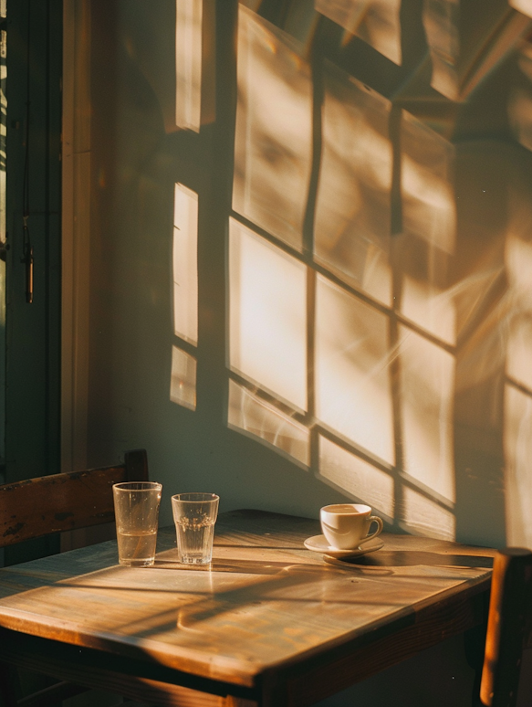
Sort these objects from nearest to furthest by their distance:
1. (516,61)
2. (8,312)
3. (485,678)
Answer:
(485,678), (516,61), (8,312)

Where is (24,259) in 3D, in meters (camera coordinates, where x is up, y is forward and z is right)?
(0.24, 2.13, -0.63)

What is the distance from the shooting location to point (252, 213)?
6.62 ft

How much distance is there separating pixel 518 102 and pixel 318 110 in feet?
1.58

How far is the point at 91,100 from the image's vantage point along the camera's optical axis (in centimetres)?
233

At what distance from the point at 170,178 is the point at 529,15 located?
3.26 ft

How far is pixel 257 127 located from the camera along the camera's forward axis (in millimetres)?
2005

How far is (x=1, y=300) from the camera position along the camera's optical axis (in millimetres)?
2135

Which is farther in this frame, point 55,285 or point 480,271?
point 55,285

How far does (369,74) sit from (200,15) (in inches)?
21.7

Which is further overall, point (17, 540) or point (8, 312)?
point (8, 312)

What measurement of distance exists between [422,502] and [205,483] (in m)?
0.62

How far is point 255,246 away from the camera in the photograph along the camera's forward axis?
202 centimetres

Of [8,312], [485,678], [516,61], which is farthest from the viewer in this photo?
[8,312]

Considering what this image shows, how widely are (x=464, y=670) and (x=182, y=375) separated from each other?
1.00 meters

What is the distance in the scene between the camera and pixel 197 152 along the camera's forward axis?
83.7 inches

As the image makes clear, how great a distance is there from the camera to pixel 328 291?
1.90 meters

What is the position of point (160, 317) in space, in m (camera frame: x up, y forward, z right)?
(0.10, 2.22, -0.29)

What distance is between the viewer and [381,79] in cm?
180

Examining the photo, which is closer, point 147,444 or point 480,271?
point 480,271

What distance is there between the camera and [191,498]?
1.55 meters

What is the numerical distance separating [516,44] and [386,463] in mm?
913

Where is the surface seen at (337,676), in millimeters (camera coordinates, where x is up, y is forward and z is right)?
(-446, 1133, 99)
